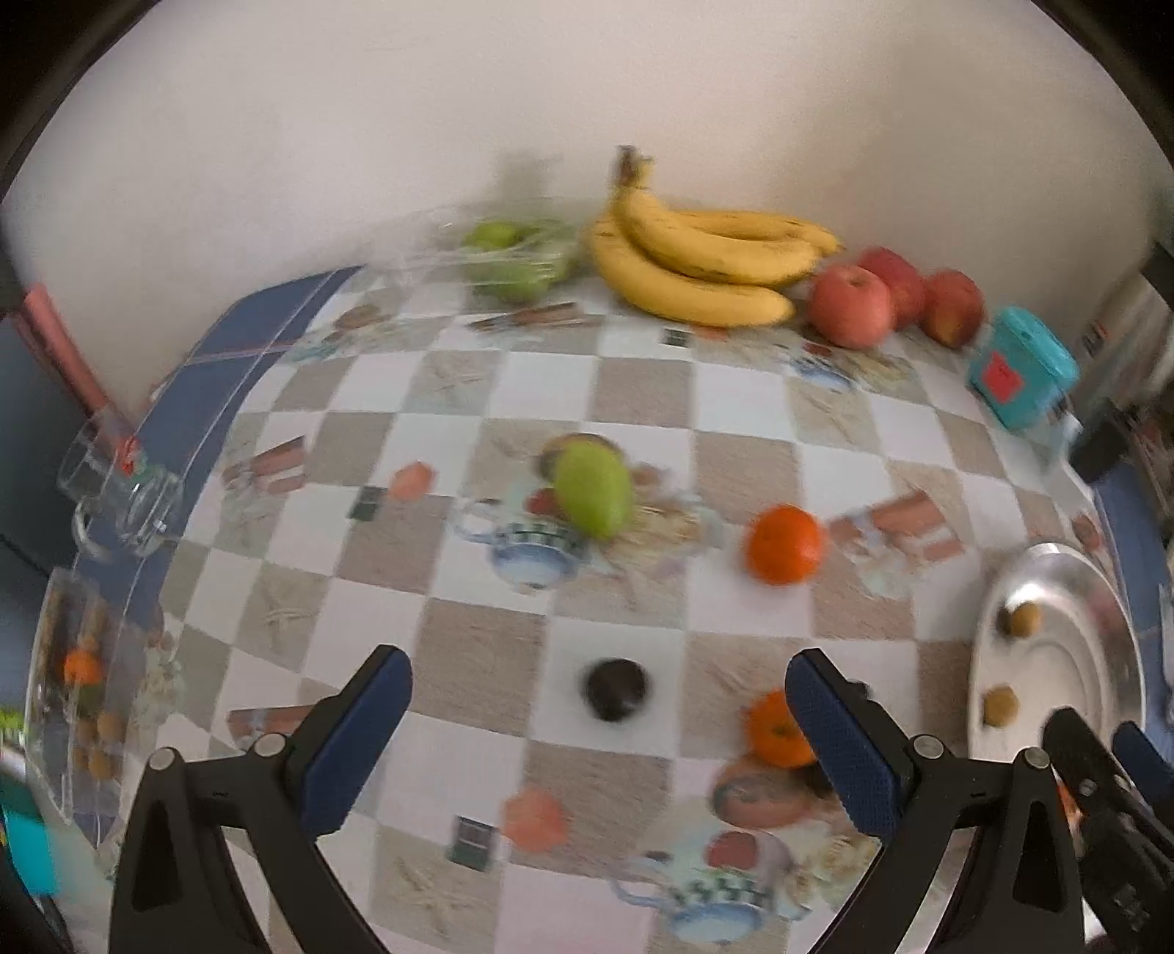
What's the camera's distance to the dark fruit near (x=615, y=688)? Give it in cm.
roughly 17.7 cm
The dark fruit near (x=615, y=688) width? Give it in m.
roughly 0.030 m
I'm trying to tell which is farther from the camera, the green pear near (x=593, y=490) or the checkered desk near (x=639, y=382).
the checkered desk
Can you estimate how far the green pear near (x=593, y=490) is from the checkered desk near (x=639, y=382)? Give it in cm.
roughly 11.2 cm
